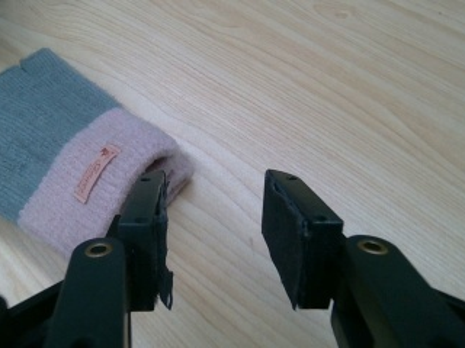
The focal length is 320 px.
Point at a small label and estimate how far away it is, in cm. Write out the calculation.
Location: (108, 152)
Edge pixels: (77, 198), (113, 145)
Span in pixels = √((113 - 77)² + (198 - 145)²) = 64 px
True span ≈ 3.1 cm
Distance from the camera = focal length · true span / span in pixels = 320 · 3.1 / 64 = 15.5 cm
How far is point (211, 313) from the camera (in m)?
0.161
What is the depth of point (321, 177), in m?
0.194
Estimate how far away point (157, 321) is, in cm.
16.0
